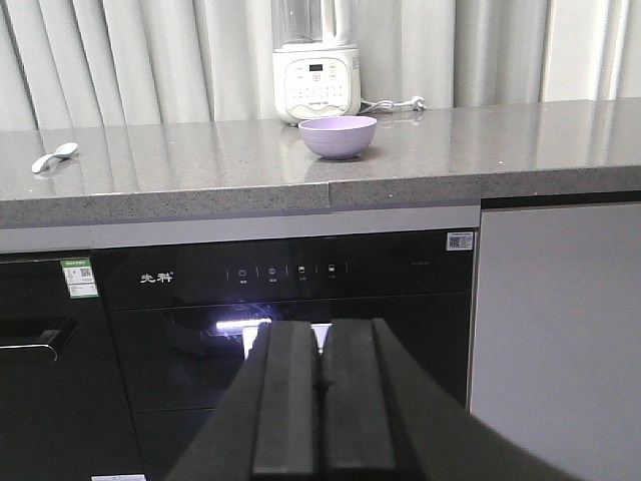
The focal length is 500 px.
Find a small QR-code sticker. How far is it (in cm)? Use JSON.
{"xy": [459, 242], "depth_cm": 76.8}
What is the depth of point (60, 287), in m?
0.789
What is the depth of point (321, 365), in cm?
9.8
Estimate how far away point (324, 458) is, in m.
0.072
